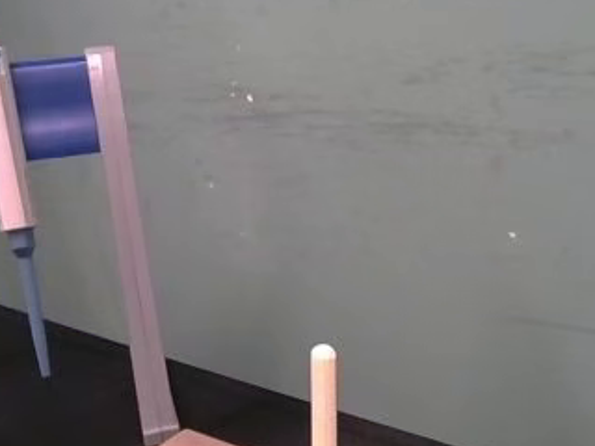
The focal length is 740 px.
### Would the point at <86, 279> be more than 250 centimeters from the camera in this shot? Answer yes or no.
no

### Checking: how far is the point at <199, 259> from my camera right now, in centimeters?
The point at <199, 259> sits about 100.4 centimeters away.

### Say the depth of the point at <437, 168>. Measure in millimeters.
Roughly 748 millimeters from the viewpoint.

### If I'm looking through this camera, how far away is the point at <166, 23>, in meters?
The camera is 0.925 meters from the point at <166, 23>.

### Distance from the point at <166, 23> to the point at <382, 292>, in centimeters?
roughly 43.0 centimeters

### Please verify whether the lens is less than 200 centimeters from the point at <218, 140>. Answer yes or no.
yes

